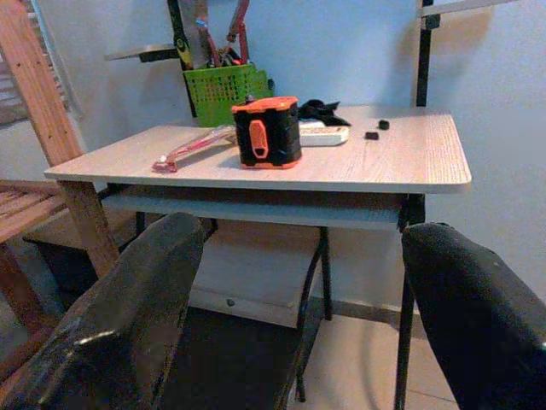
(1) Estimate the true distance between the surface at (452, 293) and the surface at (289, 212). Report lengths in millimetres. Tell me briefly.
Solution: Between the surface at (452, 293) and the surface at (289, 212), the distance is 423 millimetres.
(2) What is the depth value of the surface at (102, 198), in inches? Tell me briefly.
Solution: Looking through the camera, the surface at (102, 198) is about 24.4 inches away.
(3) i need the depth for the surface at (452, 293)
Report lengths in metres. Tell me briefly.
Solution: The surface at (452, 293) sits 0.074 metres from the camera.
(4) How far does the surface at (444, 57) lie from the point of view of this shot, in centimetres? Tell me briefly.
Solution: The surface at (444, 57) is at a depth of 67.2 centimetres.
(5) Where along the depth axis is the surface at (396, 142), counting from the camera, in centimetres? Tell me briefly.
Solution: The surface at (396, 142) sits 51.7 centimetres from the camera.
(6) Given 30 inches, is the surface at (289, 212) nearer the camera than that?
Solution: Yes.
